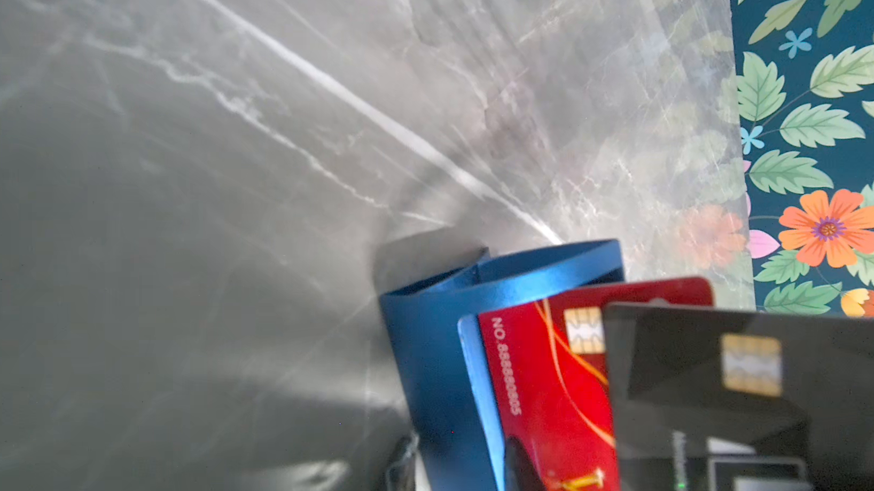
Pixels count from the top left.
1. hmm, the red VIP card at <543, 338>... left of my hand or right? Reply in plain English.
Right, I think.
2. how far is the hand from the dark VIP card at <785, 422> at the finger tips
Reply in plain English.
0.07 meters from the fingertips.
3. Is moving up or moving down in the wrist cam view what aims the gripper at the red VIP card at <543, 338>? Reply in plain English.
That's a move up.
